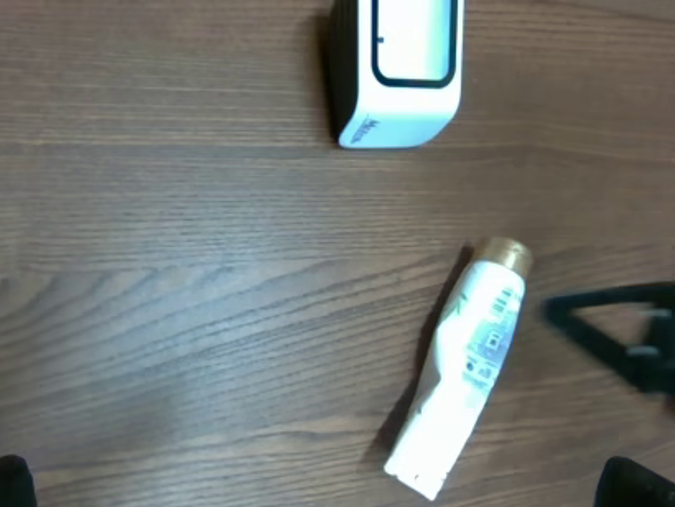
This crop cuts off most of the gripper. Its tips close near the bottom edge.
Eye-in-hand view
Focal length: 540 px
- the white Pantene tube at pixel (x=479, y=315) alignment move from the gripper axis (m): right: 0.14 / down: 0.12
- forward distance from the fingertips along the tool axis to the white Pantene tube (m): 0.30
